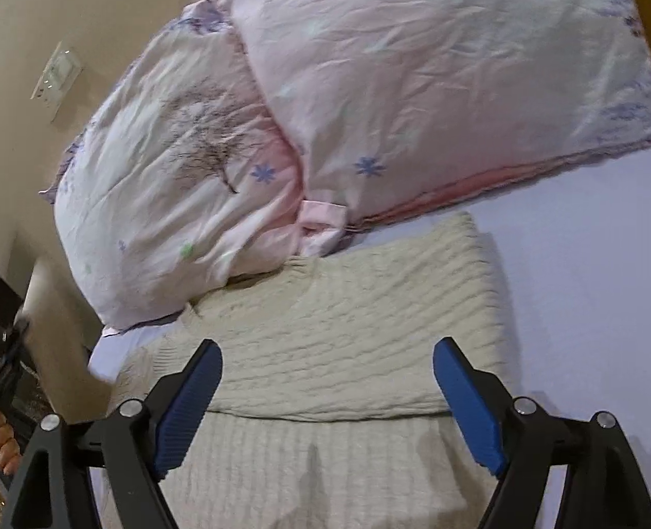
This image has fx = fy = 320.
distance camera to the spot at (468, 58): 18.1 cm.
estimated depth of the spot at (400, 305): 23.4 cm.
depth to the spot at (188, 122): 30.5 cm.
estimated depth of the spot at (258, 328): 32.0 cm.
the spot at (590, 206) camera distance: 18.7 cm.
direct distance the spot at (468, 58)–the spot at (188, 122): 29.0 cm.
